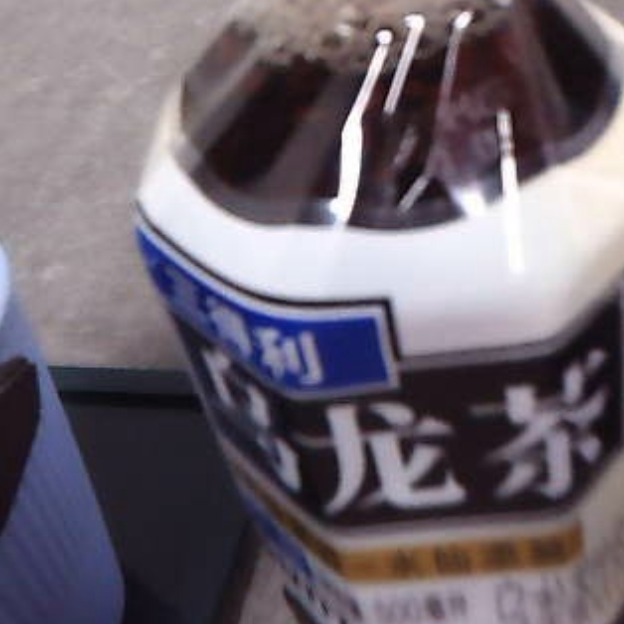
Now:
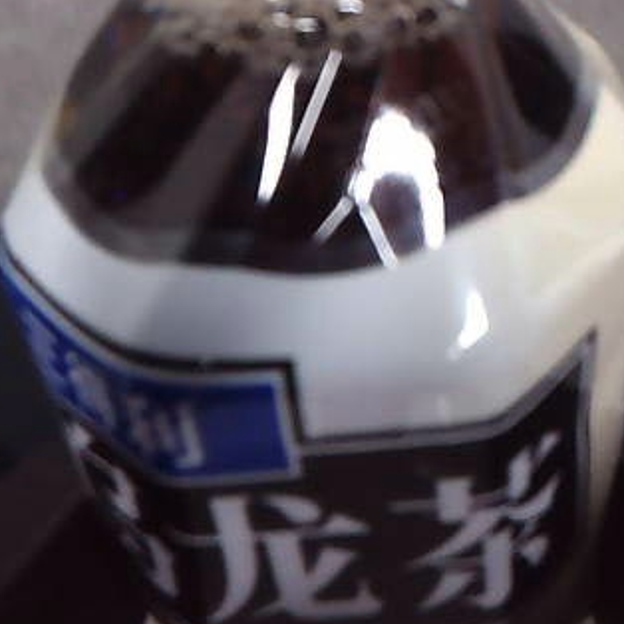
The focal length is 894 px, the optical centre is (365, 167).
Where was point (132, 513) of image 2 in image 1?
on the gripper
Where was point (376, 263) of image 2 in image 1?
moved
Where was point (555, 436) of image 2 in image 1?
on the gripper
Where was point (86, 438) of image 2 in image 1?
on the gripper
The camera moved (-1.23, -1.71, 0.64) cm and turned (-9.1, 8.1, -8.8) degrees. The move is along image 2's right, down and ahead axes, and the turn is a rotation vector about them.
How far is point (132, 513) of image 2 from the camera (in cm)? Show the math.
Match in image 1: it moves with the camera, so can't triangulate
Estimated depth ≈ 7.2 cm
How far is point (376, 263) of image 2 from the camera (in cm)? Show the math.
Match in image 1: it moved, so can't triangulate
Estimated depth ≈ 5.9 cm
